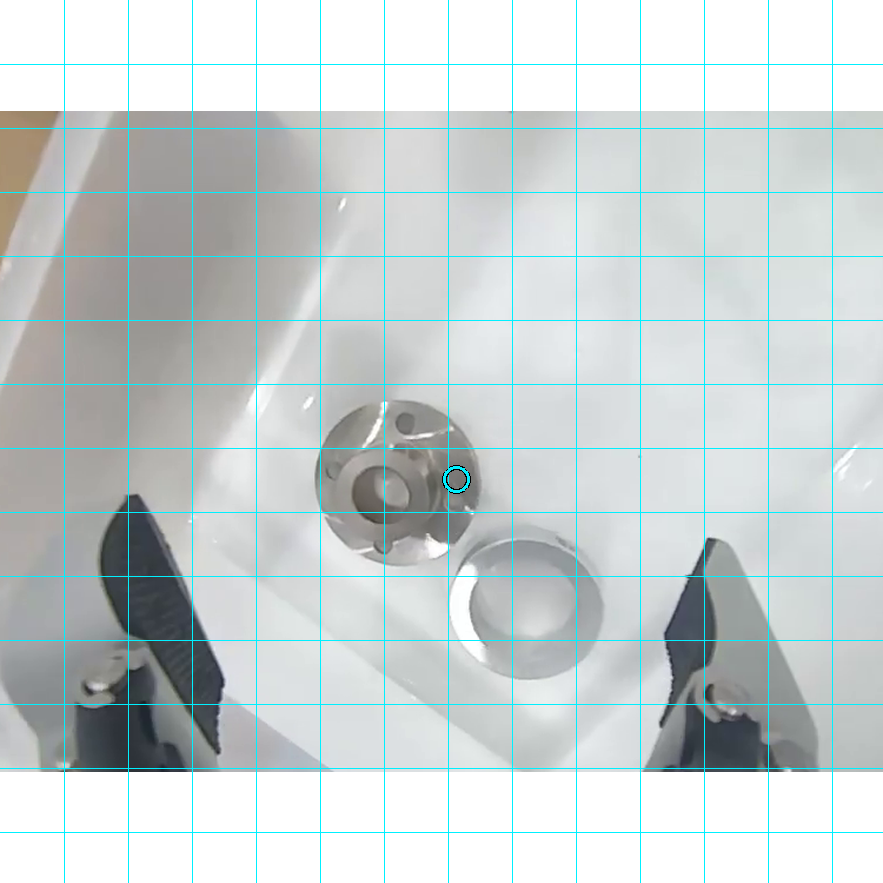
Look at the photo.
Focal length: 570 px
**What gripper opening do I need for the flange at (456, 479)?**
2.1 in

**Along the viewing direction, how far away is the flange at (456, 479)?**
7.0 in

